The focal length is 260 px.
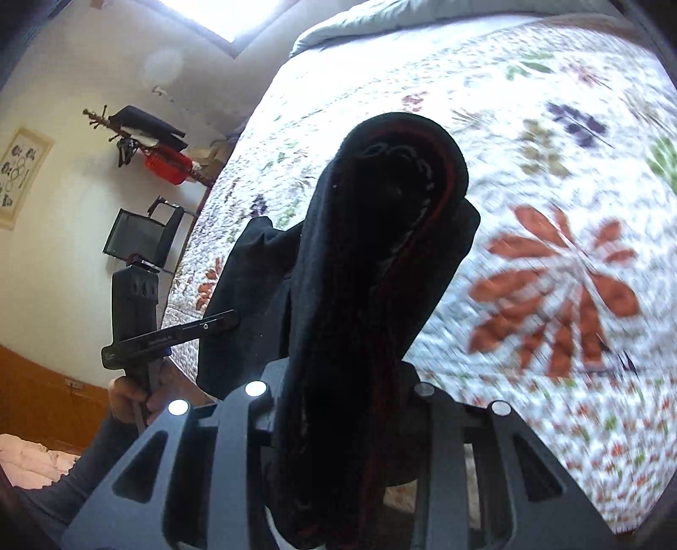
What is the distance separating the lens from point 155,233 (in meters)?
1.845

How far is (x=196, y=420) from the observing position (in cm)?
6.7

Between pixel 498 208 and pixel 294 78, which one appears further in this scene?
pixel 294 78

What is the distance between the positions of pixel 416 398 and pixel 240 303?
0.260m

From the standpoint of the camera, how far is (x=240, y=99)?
1998 millimetres

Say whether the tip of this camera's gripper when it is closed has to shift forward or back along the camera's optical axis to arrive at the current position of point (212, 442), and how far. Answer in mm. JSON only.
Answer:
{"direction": "back", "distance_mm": 64}

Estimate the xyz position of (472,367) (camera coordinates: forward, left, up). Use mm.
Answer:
(197, -117, -80)

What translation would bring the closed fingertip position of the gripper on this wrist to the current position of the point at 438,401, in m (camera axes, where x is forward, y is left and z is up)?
(-0.055, -0.031, -0.005)

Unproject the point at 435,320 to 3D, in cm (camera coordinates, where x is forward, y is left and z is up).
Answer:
(23.5, -9.1, -4.2)

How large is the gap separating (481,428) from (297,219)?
1.434 feet

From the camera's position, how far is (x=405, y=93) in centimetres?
41.3

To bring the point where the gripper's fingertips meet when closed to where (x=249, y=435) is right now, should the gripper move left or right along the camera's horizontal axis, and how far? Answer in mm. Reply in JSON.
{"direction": "left", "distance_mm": 27}

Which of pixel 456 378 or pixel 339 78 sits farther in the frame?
pixel 339 78

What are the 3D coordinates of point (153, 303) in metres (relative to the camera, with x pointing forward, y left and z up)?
(0.258, 0.230, -0.033)

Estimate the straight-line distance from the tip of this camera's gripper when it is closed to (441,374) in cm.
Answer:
13.5

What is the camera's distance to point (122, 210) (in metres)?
1.635

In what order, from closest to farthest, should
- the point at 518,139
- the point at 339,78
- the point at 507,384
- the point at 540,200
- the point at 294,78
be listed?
the point at 507,384 < the point at 540,200 < the point at 518,139 < the point at 339,78 < the point at 294,78

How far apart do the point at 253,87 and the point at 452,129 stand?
244.1 centimetres

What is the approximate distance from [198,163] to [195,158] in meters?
0.138

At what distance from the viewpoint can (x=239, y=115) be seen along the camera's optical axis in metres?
2.203

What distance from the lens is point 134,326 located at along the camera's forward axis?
0.215 m

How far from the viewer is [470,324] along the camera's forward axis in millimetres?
213

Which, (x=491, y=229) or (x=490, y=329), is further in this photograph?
(x=491, y=229)

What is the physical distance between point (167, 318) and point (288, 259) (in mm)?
764

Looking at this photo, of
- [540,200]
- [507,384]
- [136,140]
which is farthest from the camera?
[136,140]

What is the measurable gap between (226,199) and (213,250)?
7.91 inches

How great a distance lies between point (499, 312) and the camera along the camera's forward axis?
198mm
